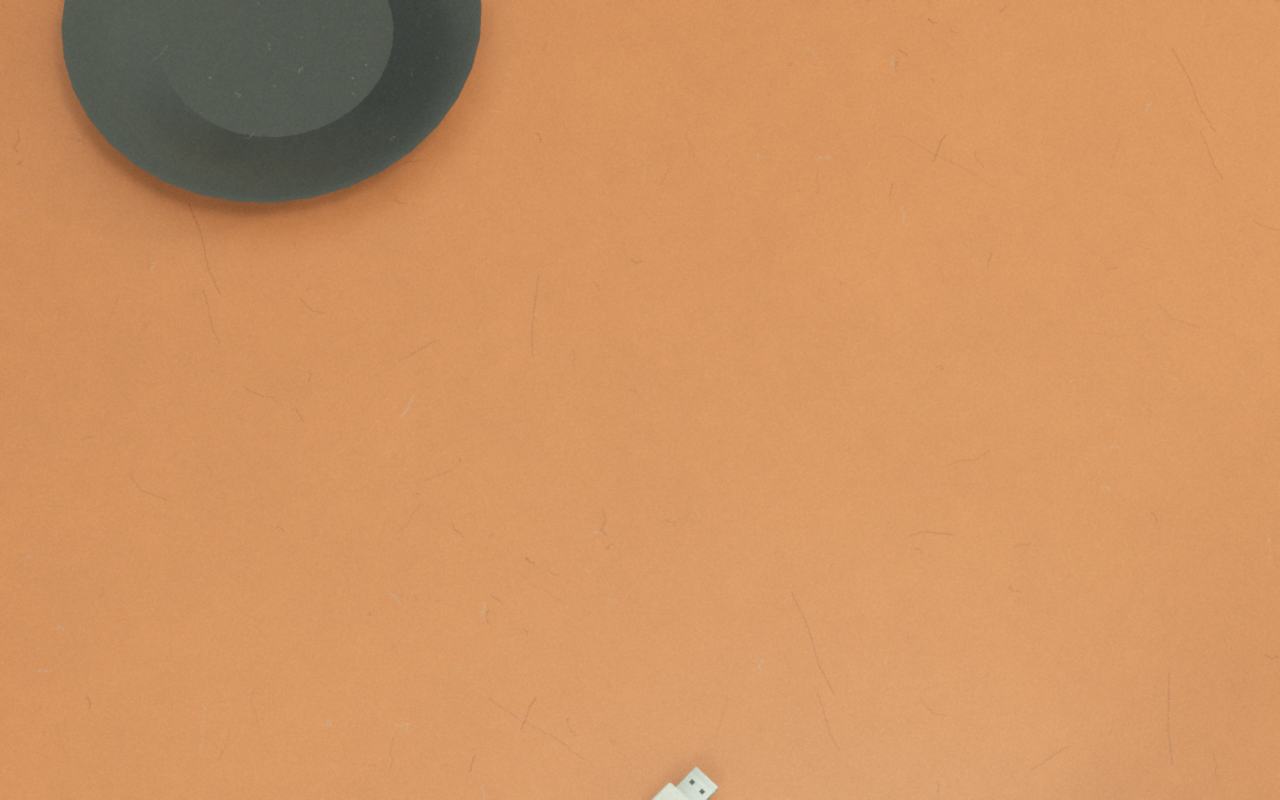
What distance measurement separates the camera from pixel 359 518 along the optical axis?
104.8 centimetres

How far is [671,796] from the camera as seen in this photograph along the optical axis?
99.6cm

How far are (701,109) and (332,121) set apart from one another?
0.16 metres

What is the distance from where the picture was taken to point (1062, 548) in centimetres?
104.7

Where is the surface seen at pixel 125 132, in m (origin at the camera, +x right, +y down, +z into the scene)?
(-0.216, -0.112, 1.096)

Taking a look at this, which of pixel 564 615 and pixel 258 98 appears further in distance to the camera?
pixel 258 98

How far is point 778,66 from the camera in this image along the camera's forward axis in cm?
113.2

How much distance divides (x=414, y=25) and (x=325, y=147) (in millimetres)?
70

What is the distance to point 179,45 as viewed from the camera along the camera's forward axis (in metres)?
1.13

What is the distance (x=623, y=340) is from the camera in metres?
1.08

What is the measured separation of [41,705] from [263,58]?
0.30 meters

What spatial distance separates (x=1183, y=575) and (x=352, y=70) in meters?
0.41

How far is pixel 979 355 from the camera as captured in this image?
108.0 cm

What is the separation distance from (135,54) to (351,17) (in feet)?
0.31

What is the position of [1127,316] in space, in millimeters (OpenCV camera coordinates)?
(203, -35, 1088)

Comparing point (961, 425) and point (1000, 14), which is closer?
point (961, 425)

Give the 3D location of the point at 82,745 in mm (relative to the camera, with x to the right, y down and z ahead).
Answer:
(-216, 134, 1010)

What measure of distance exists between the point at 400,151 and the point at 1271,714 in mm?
421

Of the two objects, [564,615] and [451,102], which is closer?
[564,615]

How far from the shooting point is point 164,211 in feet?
3.61

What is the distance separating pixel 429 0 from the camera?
3.705ft
